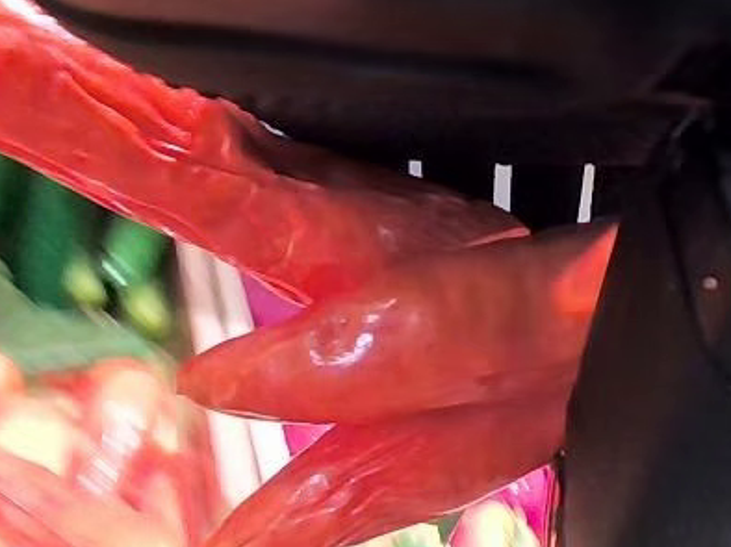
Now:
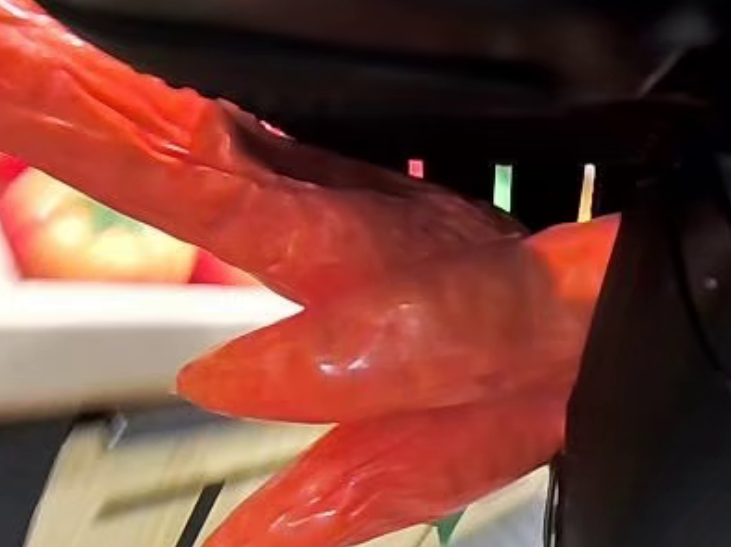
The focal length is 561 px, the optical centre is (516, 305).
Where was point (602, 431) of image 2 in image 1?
on the gripper
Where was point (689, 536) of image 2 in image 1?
on the gripper
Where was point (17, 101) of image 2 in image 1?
moved
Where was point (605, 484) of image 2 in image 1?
on the gripper
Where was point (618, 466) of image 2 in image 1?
on the gripper
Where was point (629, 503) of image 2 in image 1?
on the gripper
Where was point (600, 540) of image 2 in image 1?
on the gripper
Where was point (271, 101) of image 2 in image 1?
on the gripper
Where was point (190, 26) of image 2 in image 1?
on the gripper
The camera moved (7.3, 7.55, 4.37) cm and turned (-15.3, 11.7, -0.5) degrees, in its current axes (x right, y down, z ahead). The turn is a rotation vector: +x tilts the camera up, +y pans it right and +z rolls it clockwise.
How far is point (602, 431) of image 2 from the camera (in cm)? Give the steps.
Same point in image 1: it moves with the camera, so can't triangulate
Depth by eye ~ 6.4 cm
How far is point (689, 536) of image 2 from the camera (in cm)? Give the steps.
Same point in image 1: it moves with the camera, so can't triangulate
Depth by eye ~ 6.1 cm
